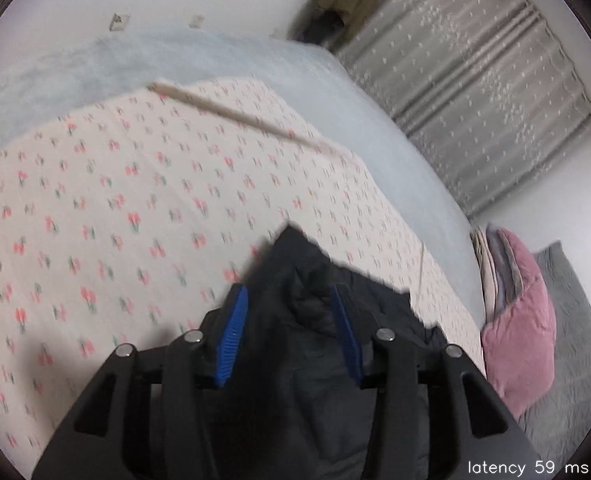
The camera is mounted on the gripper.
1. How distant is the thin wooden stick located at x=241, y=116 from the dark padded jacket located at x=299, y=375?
roughly 34.9 centimetres
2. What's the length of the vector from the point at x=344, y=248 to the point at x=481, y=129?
roughly 222.5 centimetres
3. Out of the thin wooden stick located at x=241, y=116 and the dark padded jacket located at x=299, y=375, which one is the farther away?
the thin wooden stick
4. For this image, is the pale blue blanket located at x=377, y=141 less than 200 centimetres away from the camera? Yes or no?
yes
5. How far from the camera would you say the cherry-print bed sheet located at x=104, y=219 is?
roughly 16.4 centimetres
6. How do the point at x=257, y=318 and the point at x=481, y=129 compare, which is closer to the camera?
the point at x=257, y=318
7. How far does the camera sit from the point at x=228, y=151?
roughly 29.4 centimetres
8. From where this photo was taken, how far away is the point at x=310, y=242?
roughly 27.7 centimetres
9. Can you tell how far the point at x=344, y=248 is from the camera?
roughly 34.3 centimetres
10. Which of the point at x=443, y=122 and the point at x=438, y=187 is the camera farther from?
the point at x=443, y=122
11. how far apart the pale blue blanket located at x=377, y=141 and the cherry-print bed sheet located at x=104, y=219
roughly 78.4 centimetres
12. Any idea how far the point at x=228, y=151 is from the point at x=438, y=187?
roughly 111.8 centimetres
